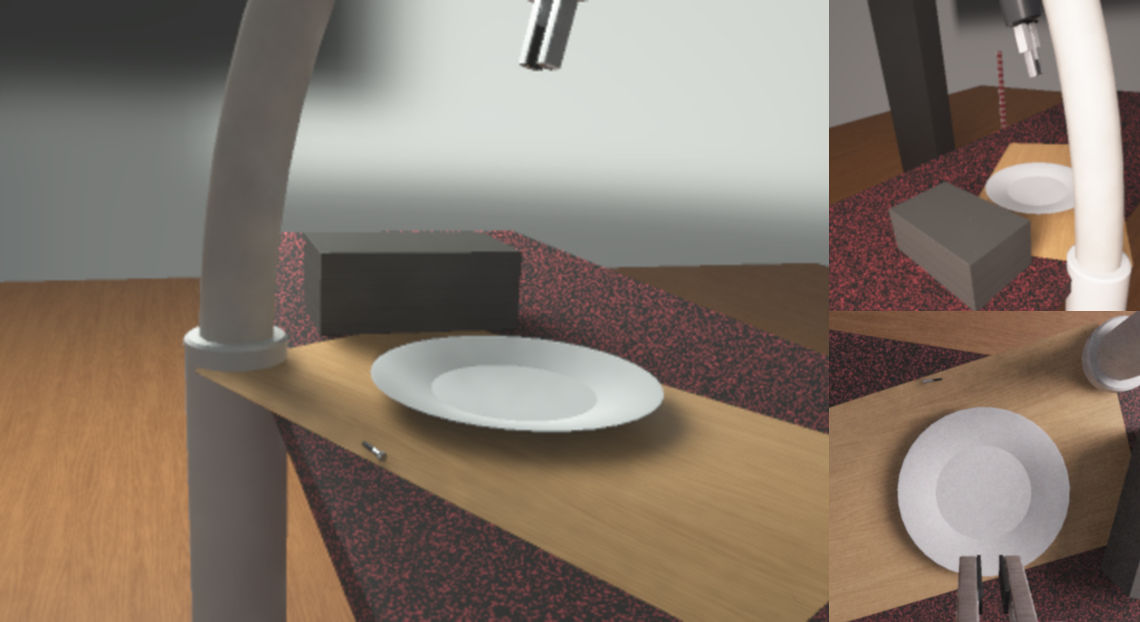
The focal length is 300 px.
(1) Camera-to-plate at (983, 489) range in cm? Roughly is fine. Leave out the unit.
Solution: 42
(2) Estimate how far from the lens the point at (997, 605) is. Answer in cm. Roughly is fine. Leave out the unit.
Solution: 44
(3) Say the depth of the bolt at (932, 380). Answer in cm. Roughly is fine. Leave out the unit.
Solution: 40
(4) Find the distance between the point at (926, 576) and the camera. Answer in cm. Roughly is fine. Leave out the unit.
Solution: 43
